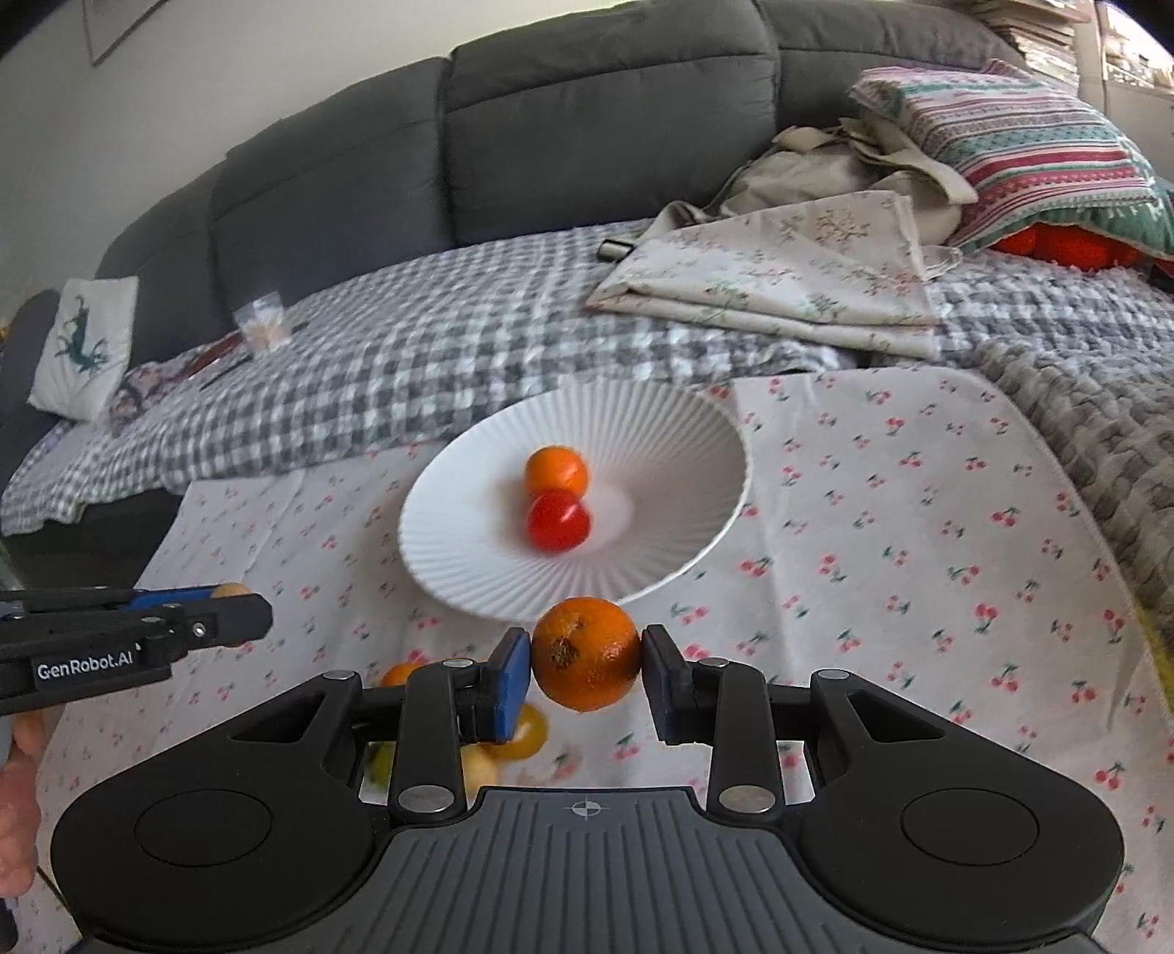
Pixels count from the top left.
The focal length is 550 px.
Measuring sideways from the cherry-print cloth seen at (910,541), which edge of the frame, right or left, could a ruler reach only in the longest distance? left
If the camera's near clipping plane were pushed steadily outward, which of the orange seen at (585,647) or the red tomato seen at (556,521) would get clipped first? the orange
